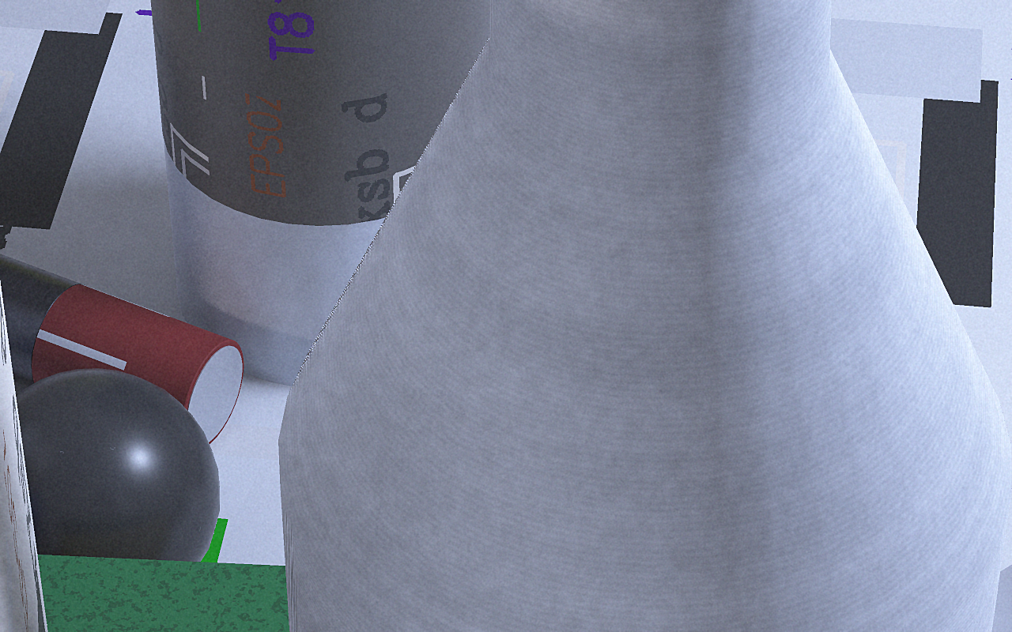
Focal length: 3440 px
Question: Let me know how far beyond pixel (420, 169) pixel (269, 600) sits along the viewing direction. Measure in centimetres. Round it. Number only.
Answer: 20

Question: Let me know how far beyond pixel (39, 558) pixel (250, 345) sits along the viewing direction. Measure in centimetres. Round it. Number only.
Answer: 8

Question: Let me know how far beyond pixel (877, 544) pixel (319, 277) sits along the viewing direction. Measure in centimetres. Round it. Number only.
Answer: 28

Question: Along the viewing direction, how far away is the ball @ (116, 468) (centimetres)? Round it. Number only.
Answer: 56

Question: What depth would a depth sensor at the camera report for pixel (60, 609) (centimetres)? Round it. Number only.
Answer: 54

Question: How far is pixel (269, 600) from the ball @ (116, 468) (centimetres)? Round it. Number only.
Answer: 4

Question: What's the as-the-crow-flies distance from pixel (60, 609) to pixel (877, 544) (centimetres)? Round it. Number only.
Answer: 23

